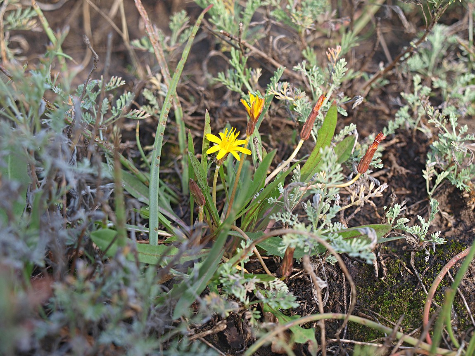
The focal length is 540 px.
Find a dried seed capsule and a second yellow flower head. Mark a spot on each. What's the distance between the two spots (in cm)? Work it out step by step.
Dried seed capsule: pixel (311, 119), depth ~ 18.3 cm
Second yellow flower head: pixel (253, 111), depth ~ 17.4 cm
Gap across the image ~ 2.0 cm
Depth gap = 18.3 - 17.4 = 0.9 cm
Total distance = sqrt(gap across the image**2 + depth gap**2) = sqrt(2.0**2 + 0.9**2) = 2.2 cm
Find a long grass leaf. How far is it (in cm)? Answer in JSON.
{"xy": [160, 136], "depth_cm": 18.7}
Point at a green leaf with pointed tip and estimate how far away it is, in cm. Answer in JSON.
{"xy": [144, 249], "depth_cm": 17.1}
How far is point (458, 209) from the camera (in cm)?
21.3
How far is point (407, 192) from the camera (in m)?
0.221
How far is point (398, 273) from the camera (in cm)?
19.4
